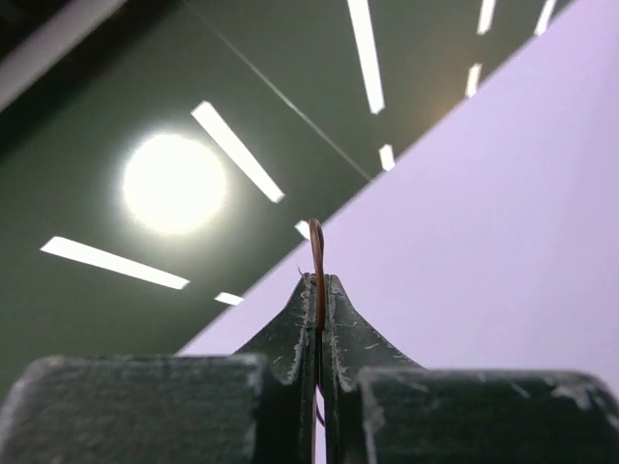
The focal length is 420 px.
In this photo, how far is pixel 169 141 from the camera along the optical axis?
147.5cm

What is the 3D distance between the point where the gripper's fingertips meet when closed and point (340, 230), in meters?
0.650

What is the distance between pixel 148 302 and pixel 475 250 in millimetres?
1387

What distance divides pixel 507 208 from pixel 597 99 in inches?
9.89

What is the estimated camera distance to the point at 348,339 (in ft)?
0.289

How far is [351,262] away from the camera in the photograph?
0.778m

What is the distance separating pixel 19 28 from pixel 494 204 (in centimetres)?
145.4

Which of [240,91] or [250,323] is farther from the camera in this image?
[240,91]

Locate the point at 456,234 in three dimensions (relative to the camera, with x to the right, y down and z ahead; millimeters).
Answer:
(262, 4, 735)

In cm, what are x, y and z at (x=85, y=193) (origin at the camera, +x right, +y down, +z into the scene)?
(-77.9, -13.3, 146.7)

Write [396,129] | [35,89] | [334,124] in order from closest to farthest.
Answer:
[35,89], [334,124], [396,129]

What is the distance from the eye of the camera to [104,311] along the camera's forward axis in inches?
65.59

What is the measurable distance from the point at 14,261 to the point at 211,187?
73.1cm

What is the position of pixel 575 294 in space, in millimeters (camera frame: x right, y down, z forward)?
(432, 101, 660)

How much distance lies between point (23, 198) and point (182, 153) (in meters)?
0.540

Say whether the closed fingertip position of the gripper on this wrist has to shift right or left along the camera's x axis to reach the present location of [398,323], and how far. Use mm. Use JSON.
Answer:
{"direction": "right", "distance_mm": 153}

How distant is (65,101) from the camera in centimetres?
133.7

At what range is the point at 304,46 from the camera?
1.492 meters

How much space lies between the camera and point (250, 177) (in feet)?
5.294

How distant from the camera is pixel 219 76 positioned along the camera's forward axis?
1437mm

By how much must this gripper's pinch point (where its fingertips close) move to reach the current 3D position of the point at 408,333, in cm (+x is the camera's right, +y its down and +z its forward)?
(16.9, 15.8, 57.3)

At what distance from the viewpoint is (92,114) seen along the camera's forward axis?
137.2 cm

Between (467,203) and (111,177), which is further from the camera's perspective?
(111,177)

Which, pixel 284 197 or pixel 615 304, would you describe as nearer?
pixel 615 304

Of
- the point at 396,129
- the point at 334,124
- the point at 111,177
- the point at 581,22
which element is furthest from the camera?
the point at 396,129

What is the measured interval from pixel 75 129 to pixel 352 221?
1.072 meters

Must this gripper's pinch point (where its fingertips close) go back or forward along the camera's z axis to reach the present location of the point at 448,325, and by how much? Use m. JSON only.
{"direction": "forward", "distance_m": 0.557}
